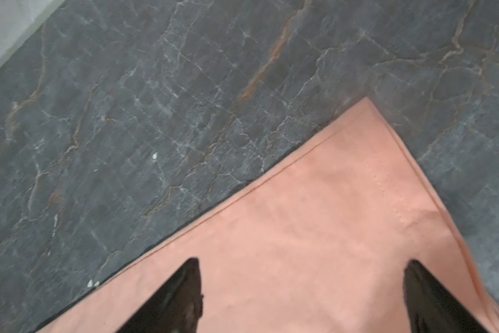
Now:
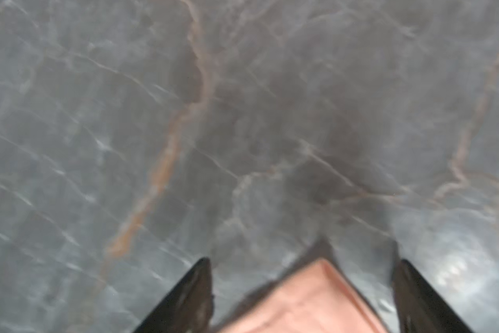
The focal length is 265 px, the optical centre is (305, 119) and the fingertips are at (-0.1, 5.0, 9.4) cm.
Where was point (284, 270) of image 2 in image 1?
[343, 108]
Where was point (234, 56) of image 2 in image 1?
out of view
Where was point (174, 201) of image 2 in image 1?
[282, 66]
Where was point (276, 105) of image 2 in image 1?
[346, 8]
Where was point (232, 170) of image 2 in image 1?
[317, 47]
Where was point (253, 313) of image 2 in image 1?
[321, 133]
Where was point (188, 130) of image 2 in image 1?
[294, 24]
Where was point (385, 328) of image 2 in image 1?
[405, 145]
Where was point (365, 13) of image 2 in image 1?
out of view
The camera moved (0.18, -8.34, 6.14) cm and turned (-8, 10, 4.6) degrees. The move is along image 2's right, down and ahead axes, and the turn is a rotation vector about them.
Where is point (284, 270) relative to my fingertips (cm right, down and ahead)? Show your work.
Same point in image 1: (343, 108)
Lens distortion: small
Without the rotation = (343, 108) rotated by (8, -10, -4.6) degrees = (294, 70)
Disparity in y = 70 - 270 = -200 px
Pixels from centre = 70 - 119 = -49 px
Depth = (focal length × move down - pixels from centre × move ahead) / disparity = (265 × (-8.34) - (-49) × 6.14) / (-200) = (-2210.1 - (-300.86)) / (-200) = -1909.24 / (-200) = 9.5 cm
Right of the camera ≈ -0.7 cm
Down from the camera ≈ 5.1 cm
From the fingertips = (right, down, depth) - fingertips = (-0.7, 5.1, 9.5) - (-0.1, 5.0, 9.4) = (-0.6, 0.1, 0.1) cm
Would closing now pinch that exact spot? yes
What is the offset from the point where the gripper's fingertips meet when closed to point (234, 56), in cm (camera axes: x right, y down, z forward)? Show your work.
Same point in image 1: out of view, so can't triangulate
Depth by eye ≈ 9.4 cm
Right of the camera = (x - centre x) × depth / focal length = (234 - 305) × 9.4 / 265 = -2.5 cm
Down from the camera = (y - centre y) × depth / focal length = (56 - 119) × 9.4 / 265 = -2.2 cm
From the fingertips = (right, down, depth) - fingertips = (-2.5, -2.2, 9.4) - (-0.1, 5.0, 9.4) = (-2.4, -7.2, 0.0) cm
Would closing now pinch that exact spot? no
